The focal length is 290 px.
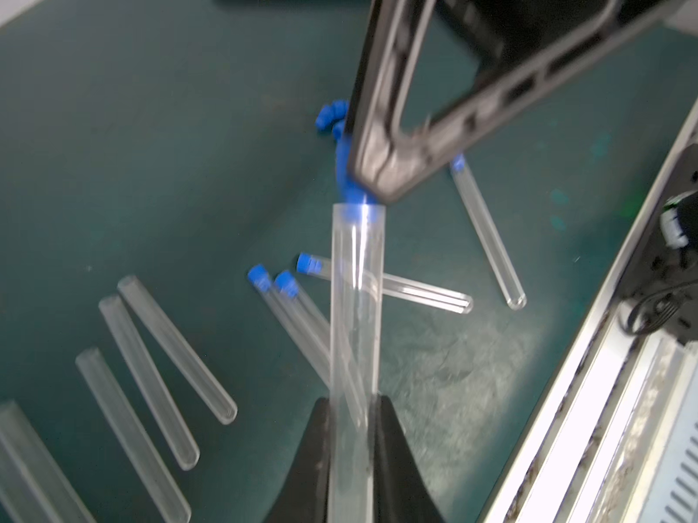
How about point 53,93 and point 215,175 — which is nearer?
point 215,175

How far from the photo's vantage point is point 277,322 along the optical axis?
10.14 inches

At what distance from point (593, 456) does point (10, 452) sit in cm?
45.2

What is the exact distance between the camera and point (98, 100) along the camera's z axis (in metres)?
0.32

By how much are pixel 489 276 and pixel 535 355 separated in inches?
2.86

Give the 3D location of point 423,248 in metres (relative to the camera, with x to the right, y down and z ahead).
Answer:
(0.071, -0.012, 0.279)

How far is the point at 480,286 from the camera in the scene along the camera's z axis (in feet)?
0.88

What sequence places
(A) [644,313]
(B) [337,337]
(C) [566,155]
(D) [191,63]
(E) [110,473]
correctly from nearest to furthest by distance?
(B) [337,337] → (E) [110,473] → (A) [644,313] → (C) [566,155] → (D) [191,63]

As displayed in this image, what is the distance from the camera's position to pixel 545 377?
0.25 meters

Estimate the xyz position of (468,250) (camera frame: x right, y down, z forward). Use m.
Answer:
(0.114, -0.010, 0.278)

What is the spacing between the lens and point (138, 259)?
0.894 ft

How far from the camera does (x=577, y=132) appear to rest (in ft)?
1.04

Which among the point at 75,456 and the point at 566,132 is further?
the point at 566,132

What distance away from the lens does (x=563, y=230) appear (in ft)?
0.93

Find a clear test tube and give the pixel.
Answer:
(356, 317)

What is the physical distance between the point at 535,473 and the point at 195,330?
29.6 cm

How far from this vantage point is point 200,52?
34.4cm

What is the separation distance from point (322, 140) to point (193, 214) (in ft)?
0.48
